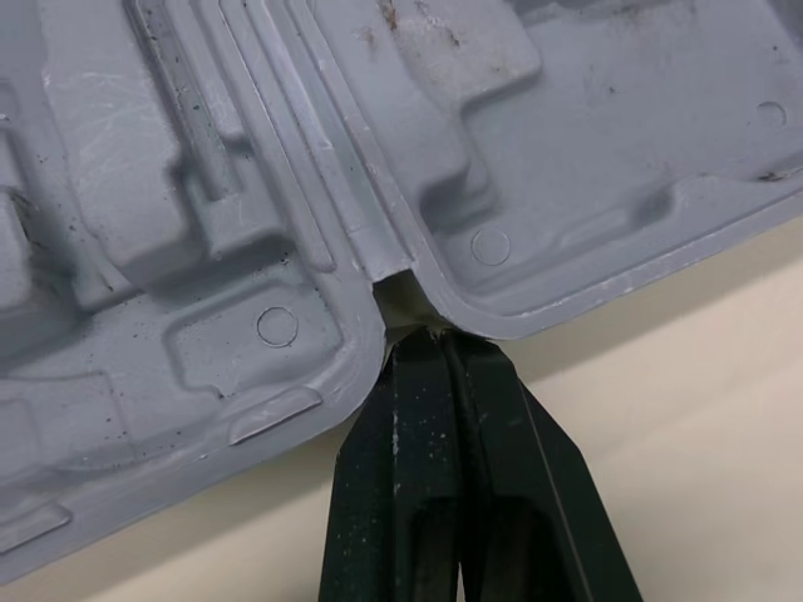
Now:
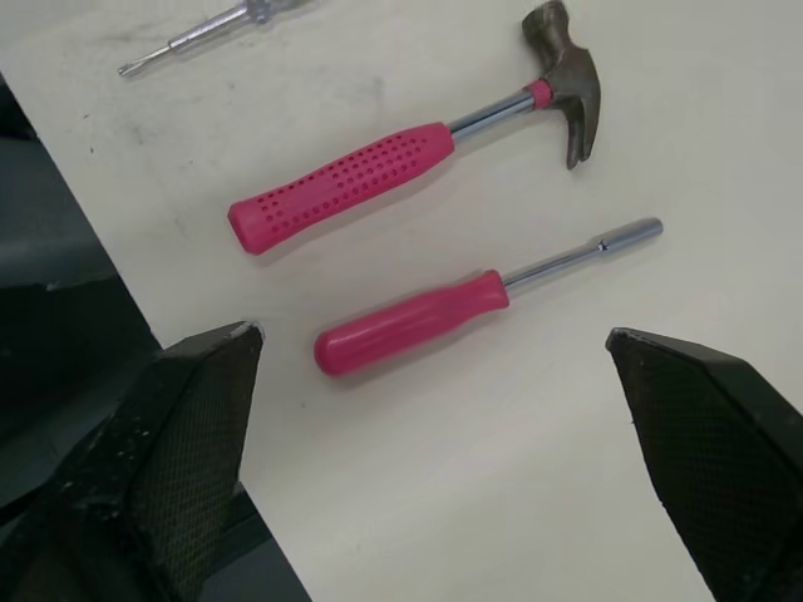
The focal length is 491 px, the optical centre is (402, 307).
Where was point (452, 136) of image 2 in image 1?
out of view
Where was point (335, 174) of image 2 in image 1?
out of view
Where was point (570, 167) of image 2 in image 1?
out of view
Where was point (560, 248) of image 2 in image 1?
out of view
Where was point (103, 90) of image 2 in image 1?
out of view
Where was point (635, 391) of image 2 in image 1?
on the gripper
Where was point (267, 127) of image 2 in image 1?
out of view
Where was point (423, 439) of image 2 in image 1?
out of view
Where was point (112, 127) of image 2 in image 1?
out of view
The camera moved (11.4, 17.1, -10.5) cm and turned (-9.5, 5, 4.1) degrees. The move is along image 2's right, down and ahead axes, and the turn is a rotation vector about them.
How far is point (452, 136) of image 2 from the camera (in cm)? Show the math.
In image 1: out of view, so can't triangulate
Estimated depth ~ 21.3 cm
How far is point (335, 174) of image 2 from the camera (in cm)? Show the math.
In image 1: out of view, so can't triangulate
Estimated depth ~ 20.3 cm
